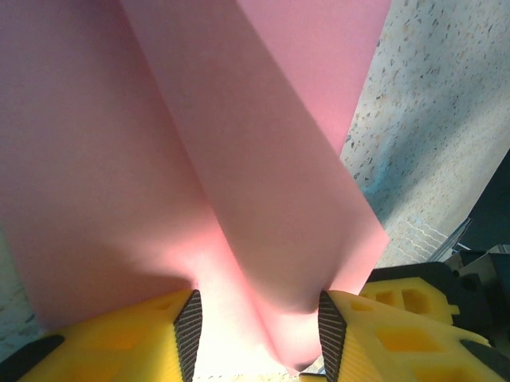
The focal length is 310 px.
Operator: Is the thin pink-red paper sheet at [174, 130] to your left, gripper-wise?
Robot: Yes.
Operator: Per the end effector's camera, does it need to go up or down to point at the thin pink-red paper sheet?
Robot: Up.
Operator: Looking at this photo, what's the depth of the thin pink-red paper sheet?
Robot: 0.062 metres.
